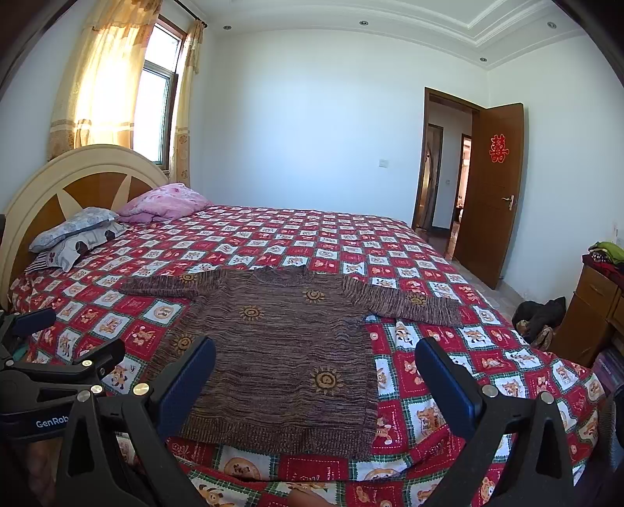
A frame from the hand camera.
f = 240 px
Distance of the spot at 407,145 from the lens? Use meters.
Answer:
2.251
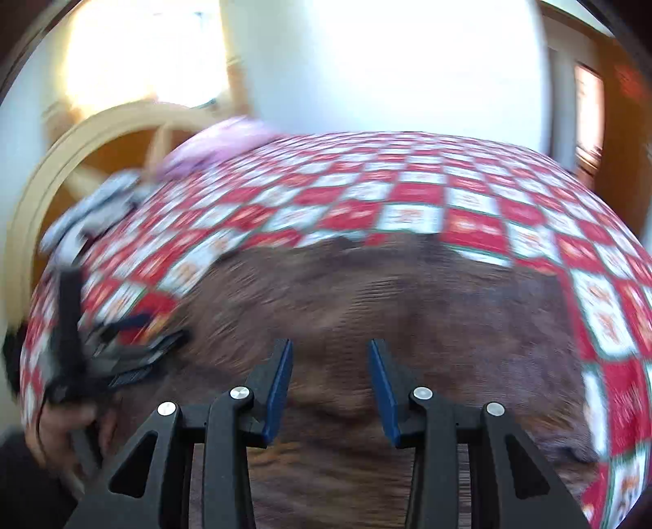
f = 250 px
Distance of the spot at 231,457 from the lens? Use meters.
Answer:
0.046
